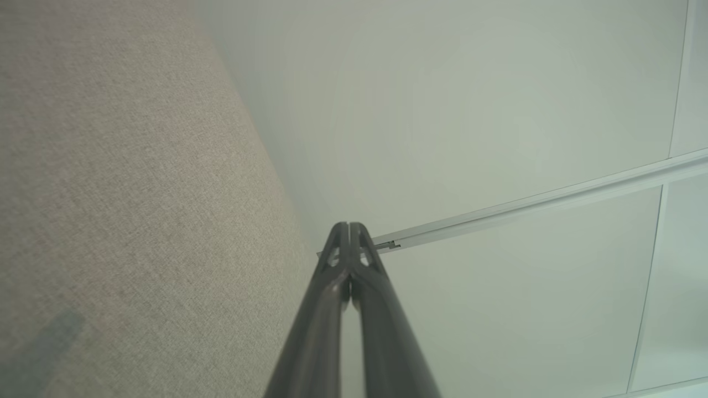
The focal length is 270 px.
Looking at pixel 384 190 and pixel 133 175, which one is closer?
pixel 133 175

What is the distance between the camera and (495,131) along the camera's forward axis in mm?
659

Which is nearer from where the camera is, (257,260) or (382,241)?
(257,260)

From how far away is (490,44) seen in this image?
0.572m

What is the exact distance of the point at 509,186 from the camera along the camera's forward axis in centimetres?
71.9

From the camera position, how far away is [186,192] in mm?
202

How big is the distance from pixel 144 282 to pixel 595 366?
137.2 centimetres

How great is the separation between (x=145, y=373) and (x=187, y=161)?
0.461 ft

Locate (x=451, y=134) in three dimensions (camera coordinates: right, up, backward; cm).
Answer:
(23.8, 14.6, -67.2)

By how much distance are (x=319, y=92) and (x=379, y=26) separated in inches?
7.54

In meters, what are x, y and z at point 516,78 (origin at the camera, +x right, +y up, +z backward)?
(0.360, 0.256, -0.597)

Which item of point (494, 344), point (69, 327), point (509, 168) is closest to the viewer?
point (69, 327)

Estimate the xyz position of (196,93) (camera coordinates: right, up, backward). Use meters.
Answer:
(-0.142, 0.091, -0.245)

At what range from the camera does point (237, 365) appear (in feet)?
0.671

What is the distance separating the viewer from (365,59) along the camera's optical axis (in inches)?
23.96

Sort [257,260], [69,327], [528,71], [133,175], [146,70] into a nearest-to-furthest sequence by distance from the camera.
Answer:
1. [69,327]
2. [133,175]
3. [146,70]
4. [257,260]
5. [528,71]

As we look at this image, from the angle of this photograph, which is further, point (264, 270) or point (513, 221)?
point (513, 221)

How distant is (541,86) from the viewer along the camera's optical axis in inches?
23.36

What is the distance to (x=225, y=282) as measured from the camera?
0.704 ft

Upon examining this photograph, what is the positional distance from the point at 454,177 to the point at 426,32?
1.153 ft

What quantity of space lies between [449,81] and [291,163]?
17.18 inches

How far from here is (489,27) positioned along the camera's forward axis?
0.556 meters

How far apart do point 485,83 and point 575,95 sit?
7.83 inches
